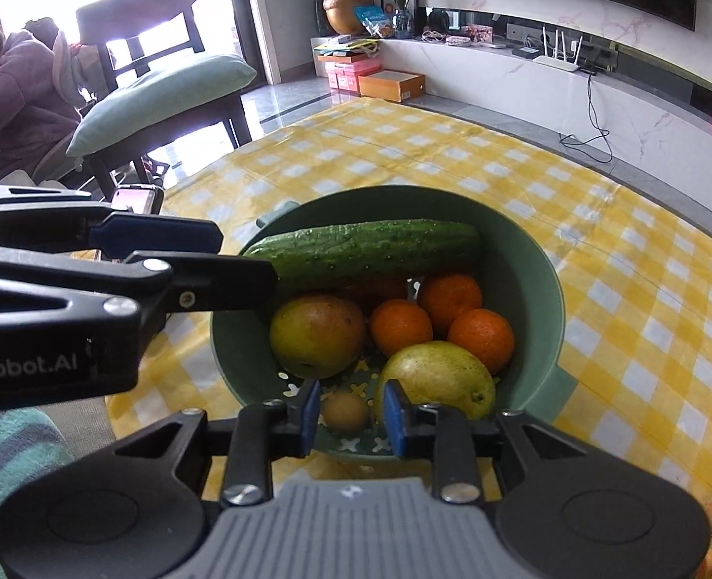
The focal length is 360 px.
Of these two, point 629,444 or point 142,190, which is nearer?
point 629,444

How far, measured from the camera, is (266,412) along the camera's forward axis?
0.302 ft

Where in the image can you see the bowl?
(550, 283)

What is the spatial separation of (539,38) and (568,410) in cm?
189.7

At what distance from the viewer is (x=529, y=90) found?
1364 millimetres

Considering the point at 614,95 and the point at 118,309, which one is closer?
the point at 118,309

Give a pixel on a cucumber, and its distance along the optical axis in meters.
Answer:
(368,251), 0.216 meters

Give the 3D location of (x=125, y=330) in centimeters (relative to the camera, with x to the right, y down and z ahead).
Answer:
(-4.4, 0.8, 6.1)

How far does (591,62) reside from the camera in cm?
121.2

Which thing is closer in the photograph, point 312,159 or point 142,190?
point 142,190

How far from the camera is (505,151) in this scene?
45.7 centimetres

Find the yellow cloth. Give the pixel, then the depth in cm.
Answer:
[655, 313], 25.2 cm

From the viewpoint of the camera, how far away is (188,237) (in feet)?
0.47

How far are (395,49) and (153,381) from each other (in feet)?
6.89

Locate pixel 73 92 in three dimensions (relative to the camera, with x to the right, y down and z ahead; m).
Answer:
(-1.079, -0.771, 0.953)

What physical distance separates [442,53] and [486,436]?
1.98 m

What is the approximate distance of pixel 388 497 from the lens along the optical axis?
53 millimetres

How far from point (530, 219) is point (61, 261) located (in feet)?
1.26

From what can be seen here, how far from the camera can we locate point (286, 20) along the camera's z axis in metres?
2.07

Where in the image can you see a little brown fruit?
(346, 409)

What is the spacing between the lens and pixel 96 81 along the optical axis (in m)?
0.95
